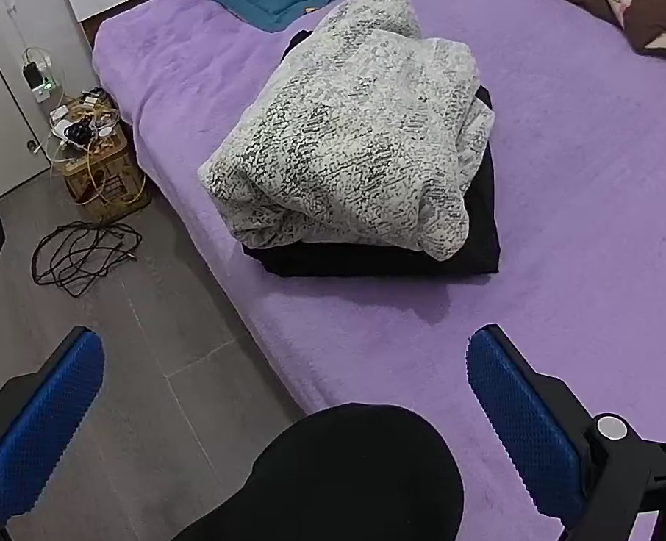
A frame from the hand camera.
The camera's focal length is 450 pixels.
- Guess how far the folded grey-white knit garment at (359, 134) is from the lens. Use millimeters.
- About 346 millimeters.
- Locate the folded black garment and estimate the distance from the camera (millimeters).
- (477, 244), 452 millimeters
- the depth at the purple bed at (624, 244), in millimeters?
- That's 470 millimeters.
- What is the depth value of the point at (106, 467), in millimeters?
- 803 millimeters or so.
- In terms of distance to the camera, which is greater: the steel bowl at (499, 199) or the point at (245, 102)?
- I don't see a steel bowl.
